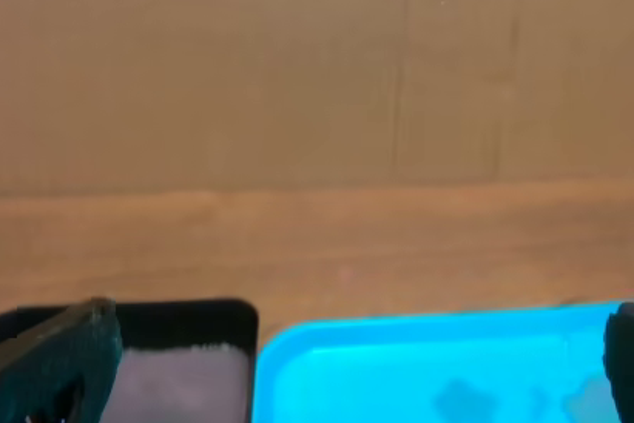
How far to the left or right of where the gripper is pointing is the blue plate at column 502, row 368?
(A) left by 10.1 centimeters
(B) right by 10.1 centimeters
B
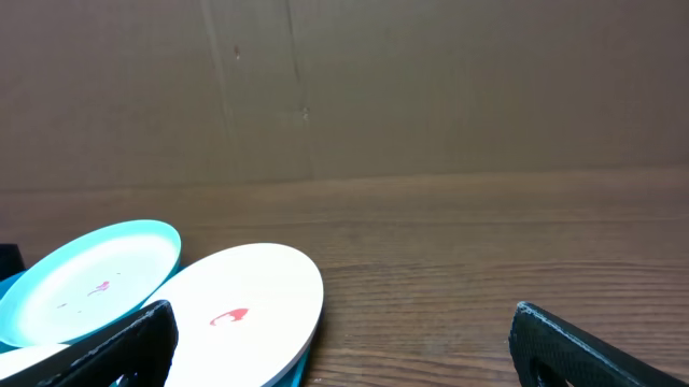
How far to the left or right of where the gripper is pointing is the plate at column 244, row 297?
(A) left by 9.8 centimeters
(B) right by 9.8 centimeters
A
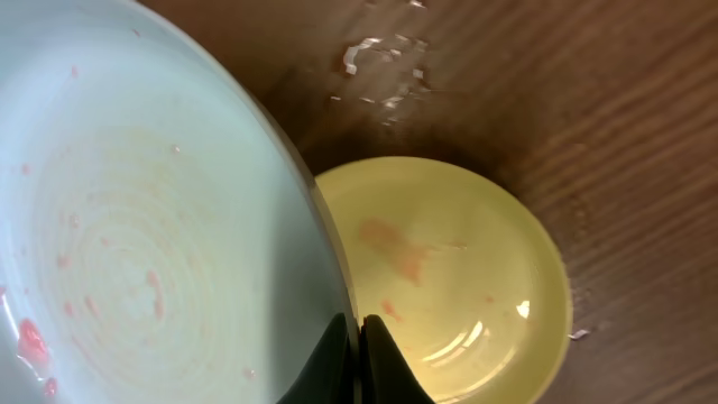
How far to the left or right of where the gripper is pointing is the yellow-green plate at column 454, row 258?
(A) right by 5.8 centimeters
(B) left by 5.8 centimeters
A
